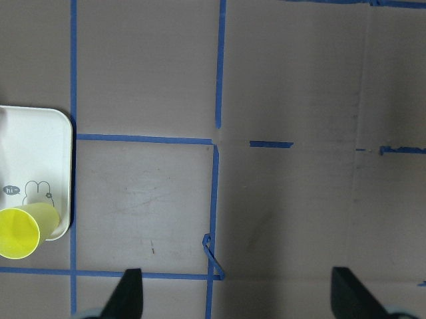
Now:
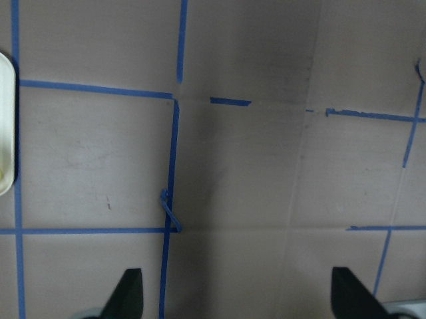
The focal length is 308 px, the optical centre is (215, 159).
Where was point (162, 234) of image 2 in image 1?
[205, 281]
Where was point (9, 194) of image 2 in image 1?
[66, 237]
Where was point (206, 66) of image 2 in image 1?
[244, 110]
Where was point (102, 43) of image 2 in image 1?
[146, 97]
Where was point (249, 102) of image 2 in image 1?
[291, 144]
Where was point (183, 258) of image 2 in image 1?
[227, 307]
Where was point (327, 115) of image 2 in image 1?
[381, 154]
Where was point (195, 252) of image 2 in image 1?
[240, 302]
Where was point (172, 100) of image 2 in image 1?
[212, 145]
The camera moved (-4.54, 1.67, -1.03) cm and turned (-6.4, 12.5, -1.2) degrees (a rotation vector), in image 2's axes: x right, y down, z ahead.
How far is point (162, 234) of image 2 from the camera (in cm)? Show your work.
Same point in image 1: (205, 281)
Lens distortion: small
With the camera's turn undone = (205, 281) rotated by (6.4, -12.5, 1.2) degrees = (136, 245)
Parallax in x = 136 − 162 = -26 px
Pixels from centre = 136 − 215 = -79 px
Depth = (focal length × move right − pixels from centre × move ahead) ÷ parallax = (308 × (-4.54) − (-79) × (-1.03)) ÷ (-26) = (-1398.32 − 81.37) ÷ (-26) = -1479.69 ÷ (-26) = 56.9 cm
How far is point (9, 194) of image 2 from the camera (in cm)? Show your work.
Same point in image 1: (66, 237)
Lens distortion: small
With the camera's turn undone = (66, 237) rotated by (6.4, -12.5, 1.2) degrees = (-25, 205)
Parallax in x = -25 − 9 = -34 px
Pixels from centre = -25 − 215 = -240 px
Depth = (focal length × move right − pixels from centre × move ahead) ÷ parallax = (308 × (-4.54) − (-240) × (-1.03)) ÷ (-34) = (-1398.32 − 247.2) ÷ (-34) = -1645.52 ÷ (-34) = 48.4 cm
